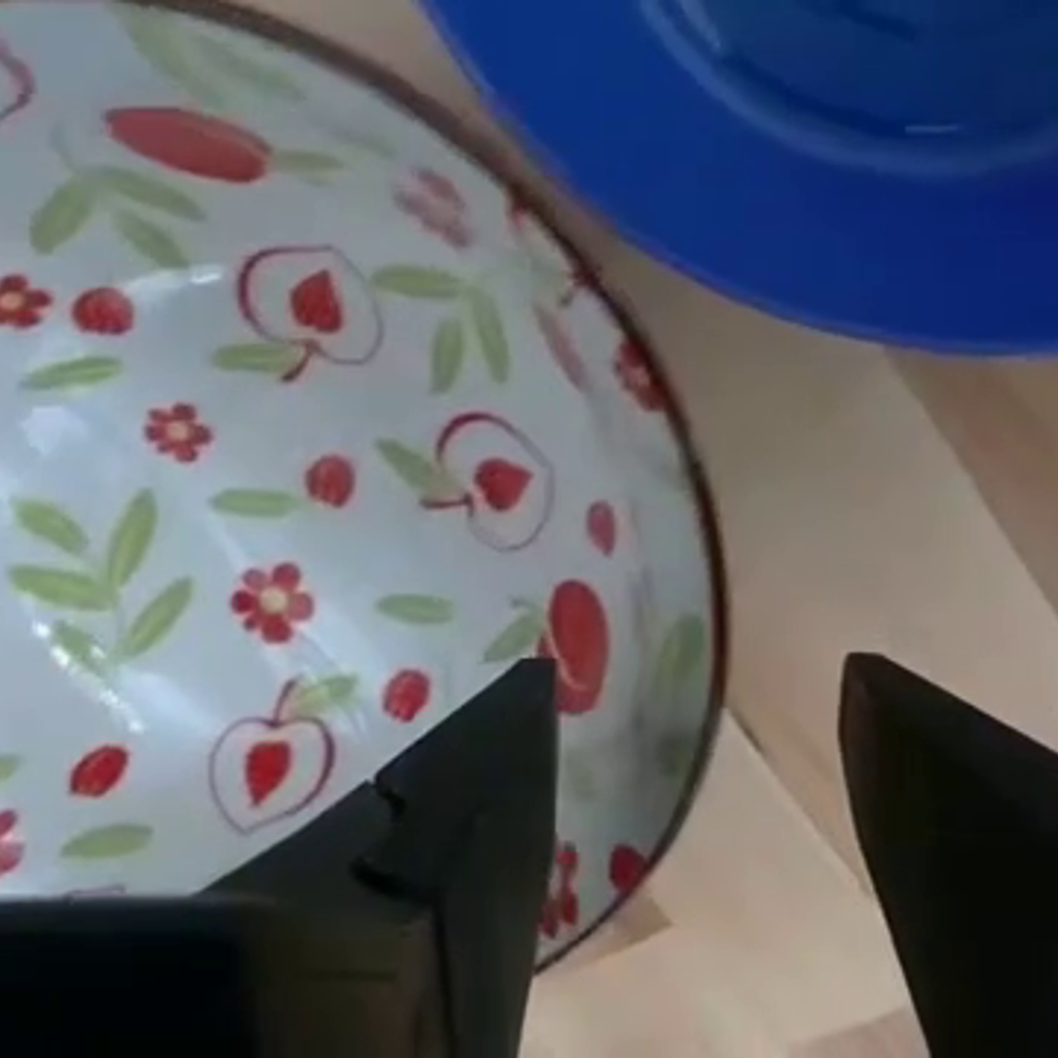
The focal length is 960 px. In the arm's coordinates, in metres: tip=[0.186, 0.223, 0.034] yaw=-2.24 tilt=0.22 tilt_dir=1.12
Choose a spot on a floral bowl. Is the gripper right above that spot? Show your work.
Floral bowl: pixel (174, 442)
Where the gripper would land: (704, 694)
Gap right in the picture: about -0.072 m
Gap up in the picture: about 0.021 m
Picture right, in the arm's axes = (cos(yaw), sin(yaw)) = (cos(-2.24), sin(-2.24)) = (-0.620, -0.784)
Picture up, in the arm's axes = (-sin(yaw), cos(yaw)) = (0.784, -0.620)
Move = gap right * picture right + gap up * picture up = -0.072 * (-0.620, -0.784) + 0.021 * (0.784, -0.620) = (0.061, 0.043) m
New position = tip + move = (0.186, 0.223) + (0.061, 0.043) = (0.247, 0.266) m
Distance to move = sqrt(0.061^2 + 0.043^2) = 0.075 m
Lined up (within 0.02 m)? 0.075 >= 0.02, so no
